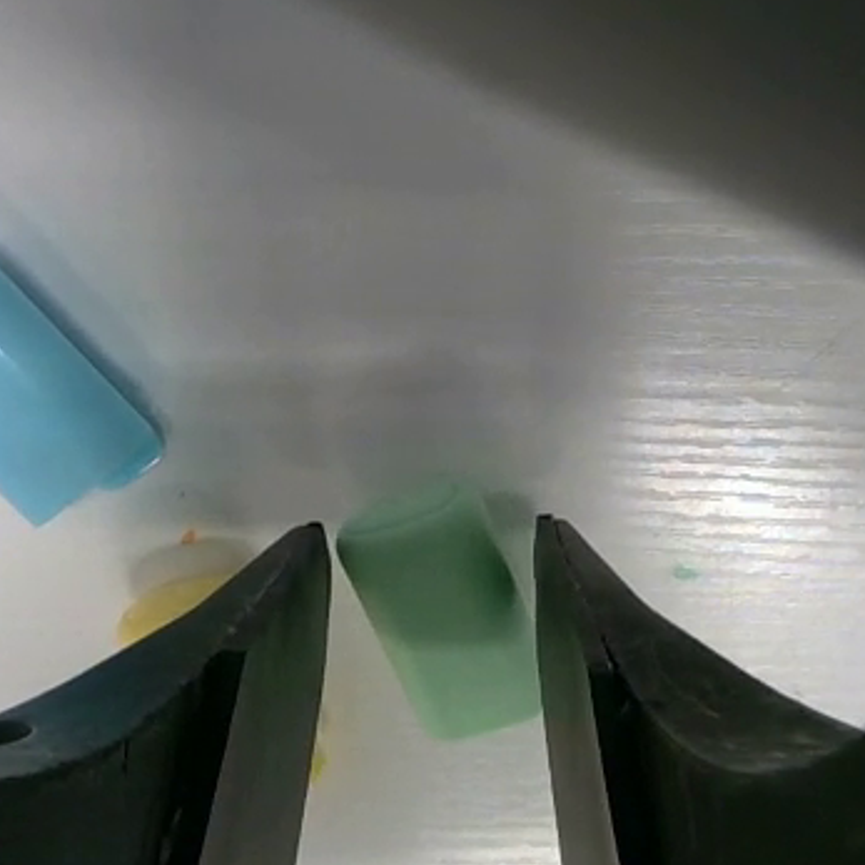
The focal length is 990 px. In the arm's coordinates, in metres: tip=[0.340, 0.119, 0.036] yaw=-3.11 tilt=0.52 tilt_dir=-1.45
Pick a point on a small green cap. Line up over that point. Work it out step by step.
Small green cap: at (442, 611)
Spot straight below the gripper: (431, 533)
Gap right in the picture ~ 0.002 m
Gap up in the picture ~ -0.010 m
Picture right, in the arm's axes = (cos(yaw), sin(yaw)) = (cos(-3.11), sin(-3.11)) = (-1.000, -0.032)
Picture up, in the arm's axes = (-sin(yaw), cos(yaw)) = (0.032, -1.000)
Move = gap right * picture right + gap up * picture up = 0.002 * (-1.000, -0.032) + (-0.010) * (0.032, -1.000) = (-0.002, 0.010) m
Target = tip + move = (0.340, 0.119) + (-0.002, 0.010) = (0.338, 0.129) m
Distance to move = sqrt((-0.002)**2 + 0.010**2) = 0.010 m
Lined up already (within 0.02 m)? 0.010 < 0.02, so yes
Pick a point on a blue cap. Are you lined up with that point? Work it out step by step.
Blue cap: at (1, 380)
Spot straight below the gripper: (431, 533)
Gap right in the picture ~ -0.058 m
Gap up in the picture ~ 0.027 m
Picture right, in the arm's axes = (cos(yaw), sin(yaw)) = (cos(-3.11), sin(-3.11)) = (-1.000, -0.032)
Picture up, in the arm's axes = (-sin(yaw), cos(yaw)) = (0.032, -1.000)
Move = gap right * picture right + gap up * picture up = -0.058 * (-1.000, -0.032) + 0.027 * (0.032, -1.000) = (0.059, -0.025) m
Target = tip + move = (0.340, 0.119) + (0.059, -0.025) = (0.399, 0.094) m
Distance to move = sqrt(0.059**2 + (-0.025)**2) = 0.064 m
Lined up (within 0.02 m)? 0.064 >= 0.02, so no
